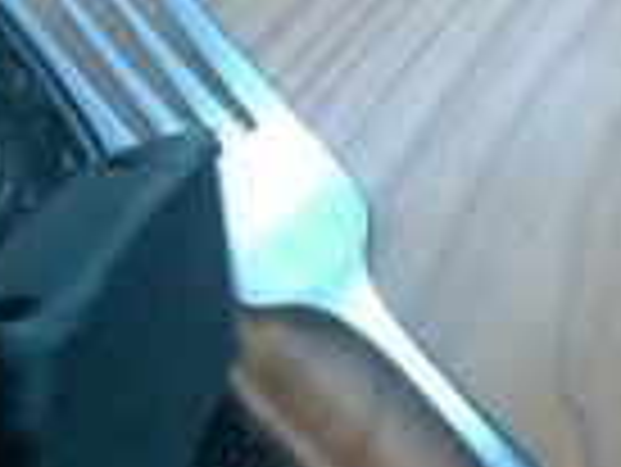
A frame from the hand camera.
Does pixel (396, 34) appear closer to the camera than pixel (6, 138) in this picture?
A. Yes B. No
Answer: B
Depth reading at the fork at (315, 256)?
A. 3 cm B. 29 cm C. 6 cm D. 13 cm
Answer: D
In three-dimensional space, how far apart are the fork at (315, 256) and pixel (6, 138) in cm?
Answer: 4 cm.
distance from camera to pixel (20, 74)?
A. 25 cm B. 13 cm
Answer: B
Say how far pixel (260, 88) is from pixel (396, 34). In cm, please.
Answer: 2 cm.
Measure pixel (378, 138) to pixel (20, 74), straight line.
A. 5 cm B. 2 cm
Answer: A
